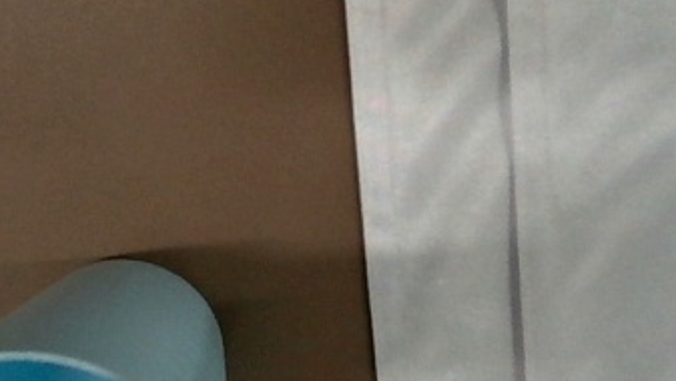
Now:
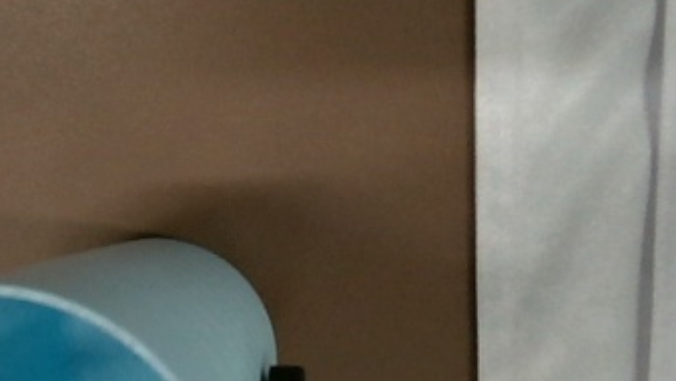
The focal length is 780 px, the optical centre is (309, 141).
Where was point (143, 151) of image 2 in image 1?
[76, 177]
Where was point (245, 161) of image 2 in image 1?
[163, 183]
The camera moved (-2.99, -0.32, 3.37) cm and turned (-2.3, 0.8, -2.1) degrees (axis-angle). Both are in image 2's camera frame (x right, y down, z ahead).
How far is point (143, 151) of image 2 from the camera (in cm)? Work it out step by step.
Same point in image 1: (76, 177)
Lens distortion: small
With the camera's turn undone = (76, 177) rotated by (2.3, -0.8, 2.1) degrees = (64, 137)
Parallax in x = 64 - 143 = -79 px
Pixels from centre = 64 - 309 = -245 px
Depth = (focal length × move right - pixels from centre × move ahead) / parallax = (780 × (-2.99) - (-245) × 3.37) / (-79) = (-2332.2 - (-825.65)) / (-79) = -1506.55 / (-79) = 19.1 cm
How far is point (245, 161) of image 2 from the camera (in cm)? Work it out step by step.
Same point in image 1: (163, 183)
Lens distortion: small
With the camera's turn undone = (163, 183) rotated by (2.3, -0.8, 2.1) degrees = (151, 146)
Parallax in x = 151 - 245 = -94 px
Pixels from centre = 151 - 309 = -158 px
Depth = (focal length × move right - pixels from centre × move ahead) / parallax = (780 × (-2.99) - (-158) × 3.37) / (-94) = (-2332.2 - (-532.46)) / (-94) = -1799.74 / (-94) = 19.1 cm
